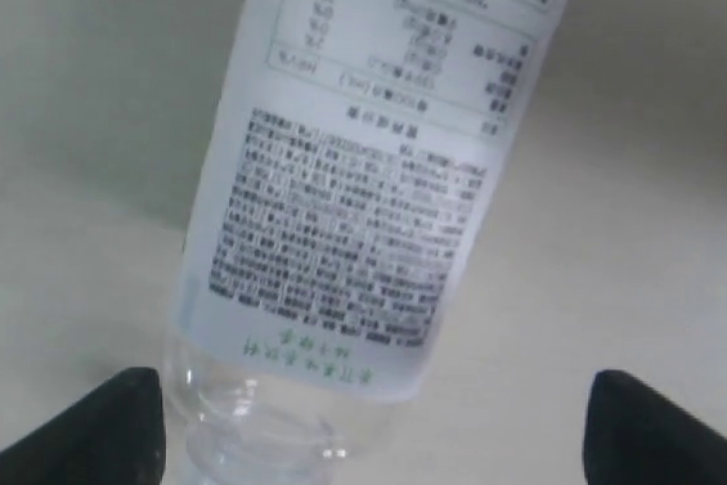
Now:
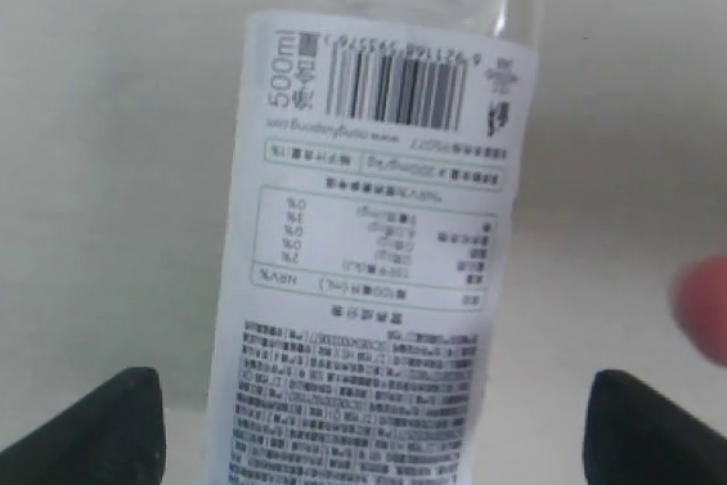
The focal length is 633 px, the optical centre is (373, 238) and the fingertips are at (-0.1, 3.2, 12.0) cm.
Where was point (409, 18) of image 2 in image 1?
out of view
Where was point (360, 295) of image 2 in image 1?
[380, 99]
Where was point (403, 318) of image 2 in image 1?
[418, 133]
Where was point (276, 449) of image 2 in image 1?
[264, 249]
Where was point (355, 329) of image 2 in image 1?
[367, 136]
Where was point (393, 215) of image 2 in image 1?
[432, 14]
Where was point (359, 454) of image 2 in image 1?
[347, 268]
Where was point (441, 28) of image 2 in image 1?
out of view
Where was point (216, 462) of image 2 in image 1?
[198, 258]
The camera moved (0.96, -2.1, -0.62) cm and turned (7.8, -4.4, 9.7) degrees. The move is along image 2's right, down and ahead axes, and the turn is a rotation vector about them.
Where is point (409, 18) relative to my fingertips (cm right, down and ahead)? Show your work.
In image 1: out of view, so can't triangulate
Depth by eye ≈ 11.8 cm
Right of the camera = (x − centre x) × depth ÷ focal length = (409 − 373) × 11.8 ÷ 633 = 0.7 cm
Down from the camera = (y − centre y) × depth ÷ focal length = (18 − 238) × 11.8 ÷ 633 = -4.1 cm
From the fingertips = (right, down, depth) − fingertips = (0.7, -4.1, 11.8) − (-0.1, 3.2, 12.0) = (0.8, -7.3, -0.2) cm
Would the fingertips close on that exact spot? no
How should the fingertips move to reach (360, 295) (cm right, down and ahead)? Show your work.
In image 1: (380, 99)
Lens distortion: small
With the camera's turn undone = (380, 99) rotated by (-7.8, 4.4, -9.7) degrees = (412, 183)
Parallax in y = 183 − 295 = -112 px
Pixels from centre = 183 − 238 = -55 px
Depth = (focal length × move down − pixels from centre × move ahead) ÷ parallax = (633 × (-2.1) − (-55) × (-0.62)) ÷ (-112) = (-1329.3 − 34.1) ÷ (-112) = -1363.4 ÷ (-112) = 12.2 cm
Right of the camera = (x − centre x) × depth ÷ focal length = (360 − 373) × 12.2 ÷ 633 = -0.3 cm
Down from the camera = (y − centre y) × depth ÷ focal length = (295 − 238) × 12.2 ÷ 633 = 1.1 cm
From the fingertips = (right, down, depth) − fingertips = (-0.3, 1.1, 12.2) − (-0.1, 3.2, 12.0) = (-0.2, -2.1, 0.2) cm
Would the fingertips close on that exact spot? no
